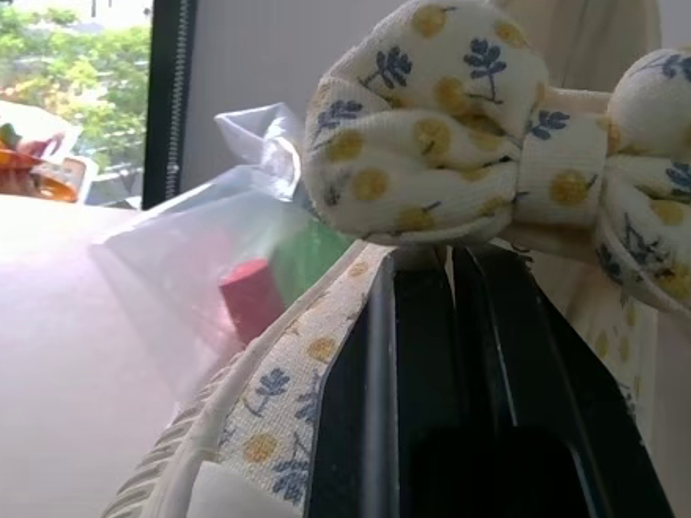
Prompt: The point at [183, 95] is how far from the camera (millimetres)? Number only.
Response: 840

Prompt: Give the 3D distance separating the point at [551, 180] and the point at [528, 273]. In millimetres, please. Number only.
Response: 13

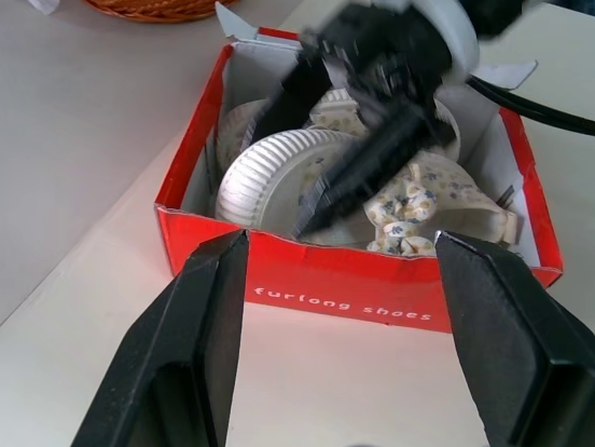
Prompt: The point at [329, 394] is how far from the camera (millimetres)? Number only.
Response: 214

Prompt: Give the 3D distance separating the point at [343, 303] and the point at [329, 394]. In millimetres, please. Number only.
Response: 47

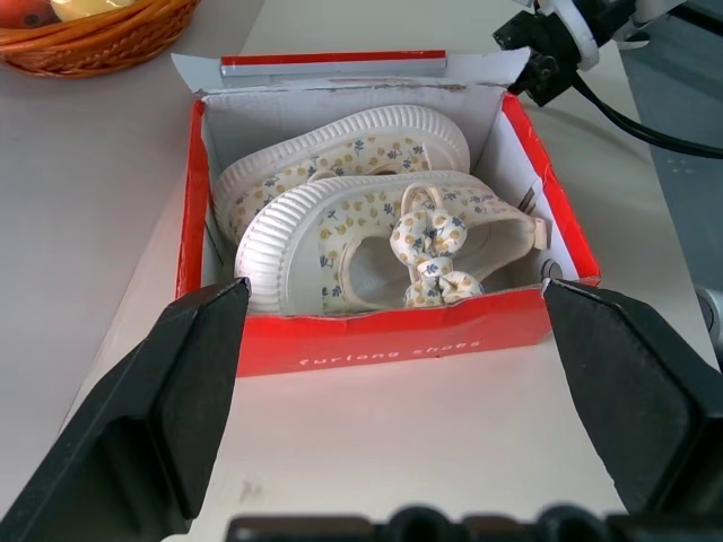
Prompt: The point at [391, 278] is how far from the camera (millimetres)? Number only.
Response: 240

Prompt: Give the 3D distance separating the point at [419, 260] and the point at [591, 139]. In millimetres, please. Number only.
Response: 234

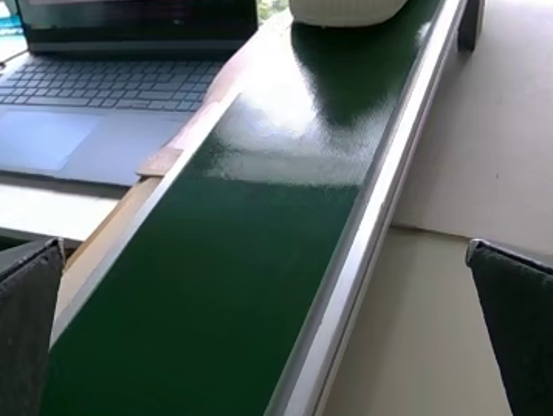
Prompt: The point at [192, 398] is how far from the camera (millimetres)? Number only.
Response: 166

Prompt: Give the 3D distance separating the point at [341, 0] and the point at [192, 398]. In millimetres, please. Number only.
Response: 235

